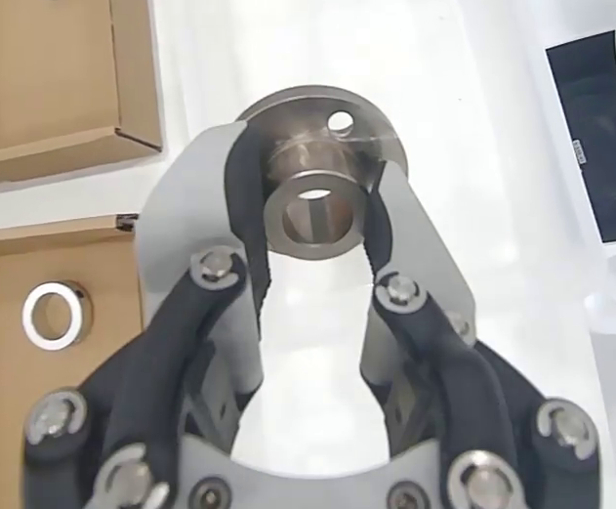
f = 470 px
So is the flanged metal bushing located at 315,202 further from the camera than 60 mm, would you say? Answer: Yep.
Tell me how far into the scene the surface at 124,133 sits, measured from the camera. A rough figure will do. Answer: 296 mm.
Work out how far the surface at 548,370 is from the camera's viewpoint. A rough figure will do. Answer: 323 mm.
How far does the camera sit from the surface at 120,263? A rough figure will do. Answer: 361 mm.
Which has the lower depth value, the surface at 563,283 or the surface at 614,173? Answer: The surface at 563,283.
the surface at 293,187 vs the surface at 86,40, which is further away Answer: The surface at 86,40.
What's the straight distance from the flanged metal bushing located at 315,202 over to the surface at 120,263? A rough figure will do. Answer: 264 mm.
What is the direct line distance between the surface at 124,133 and the surface at 614,173? A rough figure will do. Answer: 723 mm.
